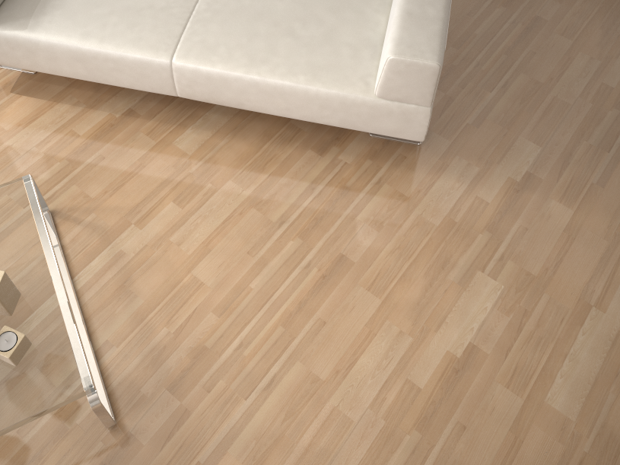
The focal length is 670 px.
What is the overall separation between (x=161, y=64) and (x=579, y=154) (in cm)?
156

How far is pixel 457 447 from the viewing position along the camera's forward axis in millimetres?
1980

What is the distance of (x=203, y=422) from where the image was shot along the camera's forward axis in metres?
2.00

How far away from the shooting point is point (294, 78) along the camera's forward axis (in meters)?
2.15

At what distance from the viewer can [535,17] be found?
113 inches

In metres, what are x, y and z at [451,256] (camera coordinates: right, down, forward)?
(0.47, 0.08, 2.26)

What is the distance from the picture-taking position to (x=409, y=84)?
2.02m

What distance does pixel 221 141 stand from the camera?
2.48 meters

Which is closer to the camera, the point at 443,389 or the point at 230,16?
the point at 443,389

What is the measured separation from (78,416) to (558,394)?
54.0 inches

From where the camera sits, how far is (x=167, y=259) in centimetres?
224

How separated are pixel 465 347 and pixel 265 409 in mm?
625

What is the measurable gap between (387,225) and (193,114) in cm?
87

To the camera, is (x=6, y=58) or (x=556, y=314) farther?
(x=6, y=58)

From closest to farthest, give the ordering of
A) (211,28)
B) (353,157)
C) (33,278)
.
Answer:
1. (33,278)
2. (211,28)
3. (353,157)

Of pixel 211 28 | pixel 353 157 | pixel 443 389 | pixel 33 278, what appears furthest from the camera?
pixel 353 157

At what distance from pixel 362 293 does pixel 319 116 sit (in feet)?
1.96

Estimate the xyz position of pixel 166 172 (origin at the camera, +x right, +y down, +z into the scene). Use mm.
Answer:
(-518, -216, 2411)

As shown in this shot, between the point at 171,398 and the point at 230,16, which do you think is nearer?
the point at 171,398

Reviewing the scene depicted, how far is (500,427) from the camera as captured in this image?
6.58 feet

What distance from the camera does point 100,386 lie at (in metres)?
2.03

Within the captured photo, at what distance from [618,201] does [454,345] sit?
837 mm

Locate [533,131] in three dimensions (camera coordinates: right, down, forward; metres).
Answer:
(0.86, -0.38, 2.54)
